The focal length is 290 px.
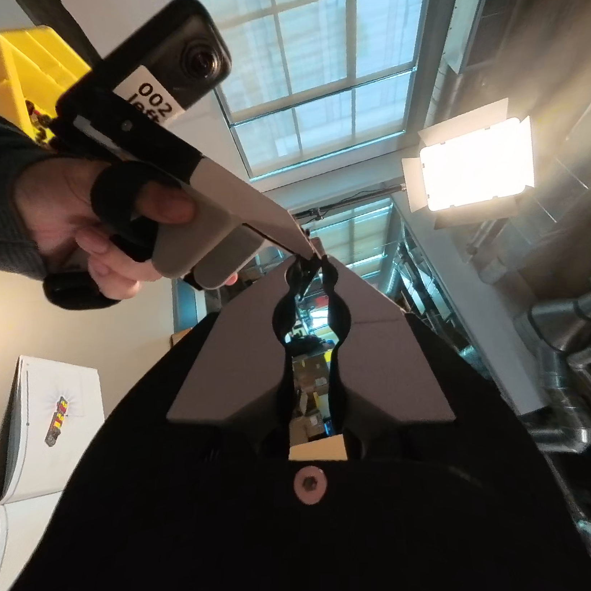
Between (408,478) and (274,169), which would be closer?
(408,478)

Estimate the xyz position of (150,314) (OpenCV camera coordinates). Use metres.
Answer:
(-0.276, 0.034, 0.582)

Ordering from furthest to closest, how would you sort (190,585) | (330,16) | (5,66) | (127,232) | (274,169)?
1. (274,169)
2. (330,16)
3. (5,66)
4. (127,232)
5. (190,585)

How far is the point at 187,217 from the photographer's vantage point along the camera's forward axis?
140 millimetres

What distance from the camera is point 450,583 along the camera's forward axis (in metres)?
0.041

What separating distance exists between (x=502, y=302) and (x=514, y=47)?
214.3 centimetres

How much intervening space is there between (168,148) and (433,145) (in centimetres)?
99.8

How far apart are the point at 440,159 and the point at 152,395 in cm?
106.2

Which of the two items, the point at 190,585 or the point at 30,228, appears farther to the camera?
the point at 30,228

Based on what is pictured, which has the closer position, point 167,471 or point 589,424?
point 167,471

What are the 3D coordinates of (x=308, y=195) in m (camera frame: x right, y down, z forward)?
(0.177, -1.287, 3.641)

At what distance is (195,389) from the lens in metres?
0.074

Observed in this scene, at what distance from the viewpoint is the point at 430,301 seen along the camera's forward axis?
446.5cm

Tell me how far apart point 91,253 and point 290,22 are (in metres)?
3.169

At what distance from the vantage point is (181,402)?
7.1 centimetres

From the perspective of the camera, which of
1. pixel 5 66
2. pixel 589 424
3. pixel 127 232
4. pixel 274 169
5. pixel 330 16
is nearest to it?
pixel 127 232

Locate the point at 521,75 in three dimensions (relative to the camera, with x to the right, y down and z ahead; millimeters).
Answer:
(1840, -1791, 2166)

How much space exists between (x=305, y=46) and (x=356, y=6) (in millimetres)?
516

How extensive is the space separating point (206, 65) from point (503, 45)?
2959 millimetres

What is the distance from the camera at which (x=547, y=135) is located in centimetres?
208.0

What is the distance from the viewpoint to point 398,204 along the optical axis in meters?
3.534

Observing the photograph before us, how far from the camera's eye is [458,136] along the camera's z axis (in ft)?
2.733

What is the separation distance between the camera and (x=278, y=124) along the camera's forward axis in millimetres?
3129
